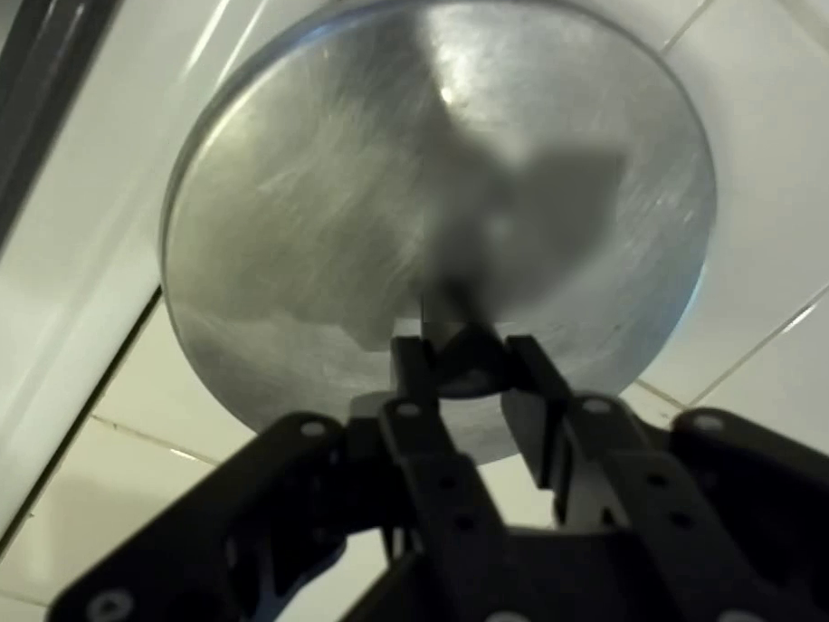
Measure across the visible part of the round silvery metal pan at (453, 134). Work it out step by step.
True size ≈ 13.9 cm
Edge pixels: (162, 221), (712, 165)
Apparent size = √((712 - 162)² + (221 - 165)²) = 553 px
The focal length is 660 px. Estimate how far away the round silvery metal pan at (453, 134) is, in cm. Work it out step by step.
Distance = focal length × true size / apparent size = 660 × 13.9 / 553 = 16.6 cm
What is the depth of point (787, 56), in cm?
18.6
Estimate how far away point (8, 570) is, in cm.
29.0
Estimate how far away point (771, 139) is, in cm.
20.0
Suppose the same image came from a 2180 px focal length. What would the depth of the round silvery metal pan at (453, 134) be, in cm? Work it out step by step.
Distance = focal length × true size / apparent size = 2180 × 13.9 / 553 = 54.8 cm
